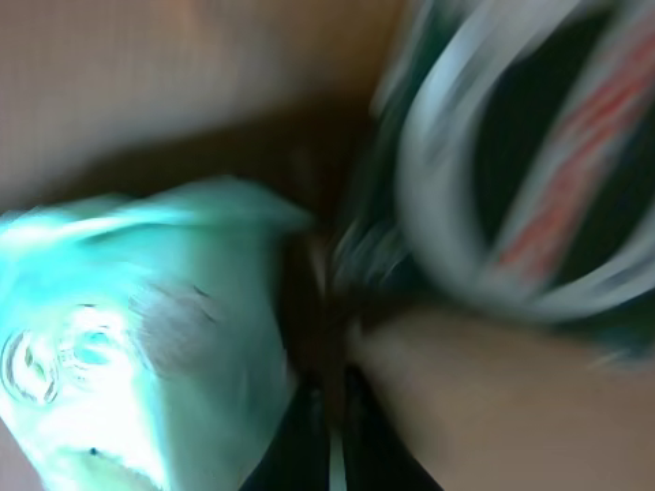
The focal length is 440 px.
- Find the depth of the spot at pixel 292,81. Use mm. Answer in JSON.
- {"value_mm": 87}
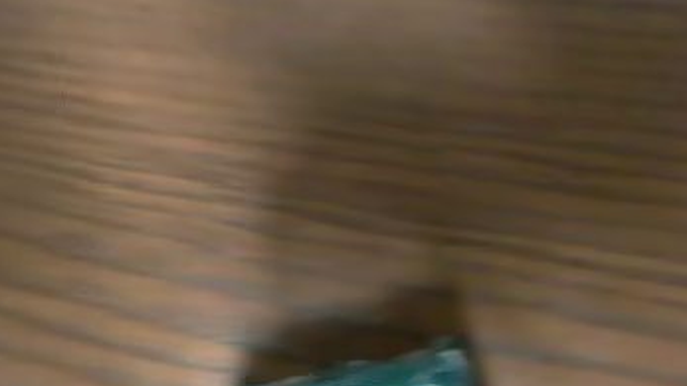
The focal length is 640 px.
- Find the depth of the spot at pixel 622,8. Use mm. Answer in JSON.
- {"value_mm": 182}
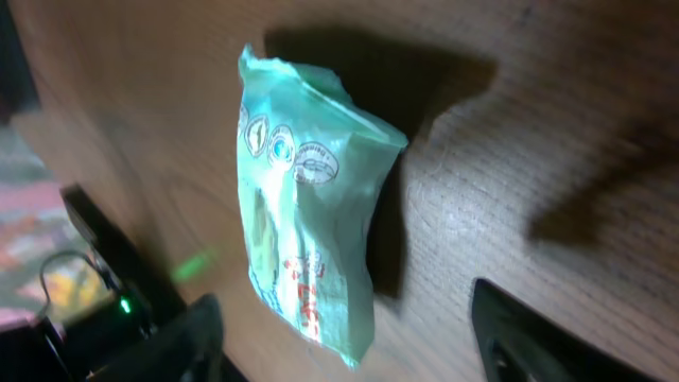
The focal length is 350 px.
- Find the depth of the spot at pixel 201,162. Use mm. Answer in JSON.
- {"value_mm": 213}
